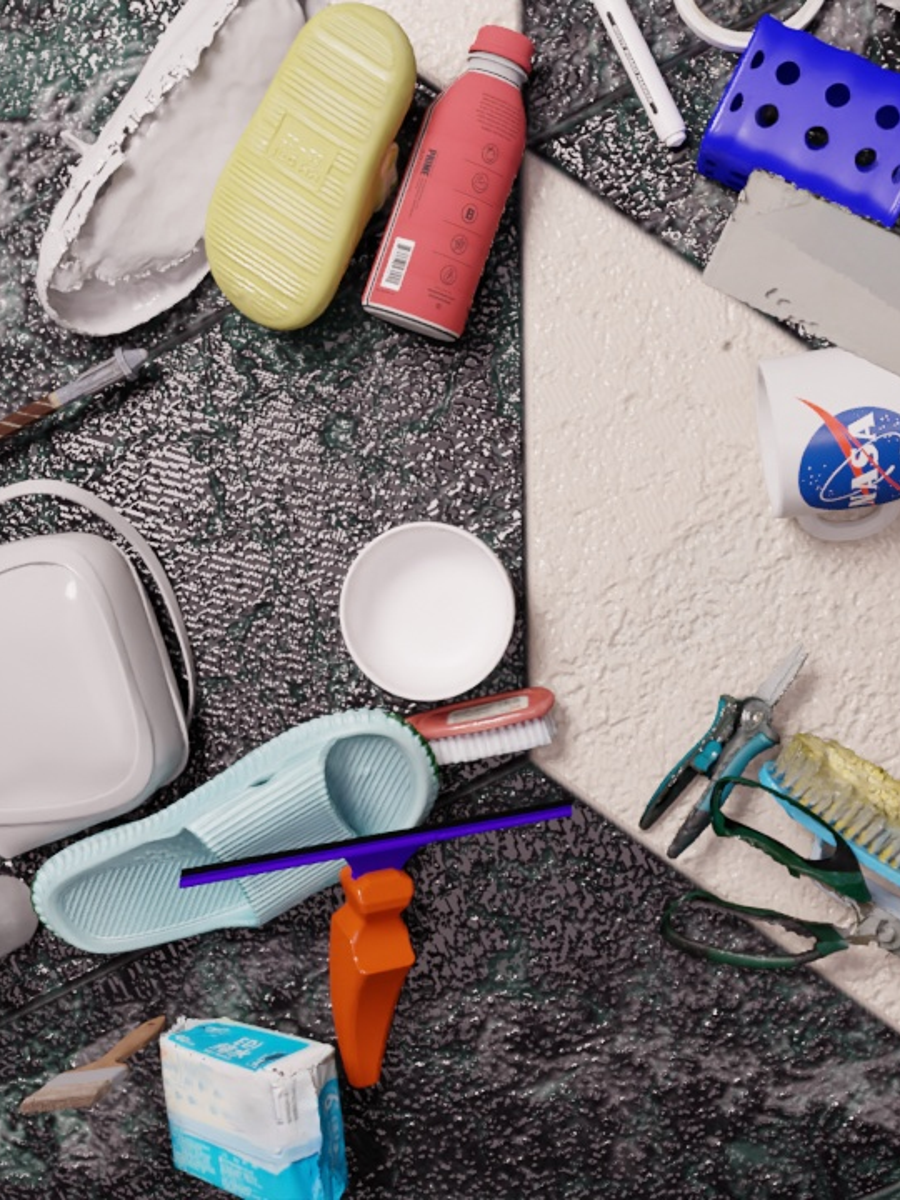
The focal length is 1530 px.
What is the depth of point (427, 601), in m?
0.891
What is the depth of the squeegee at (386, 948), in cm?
92.6
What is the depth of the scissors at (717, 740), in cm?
91.5
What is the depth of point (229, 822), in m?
0.885
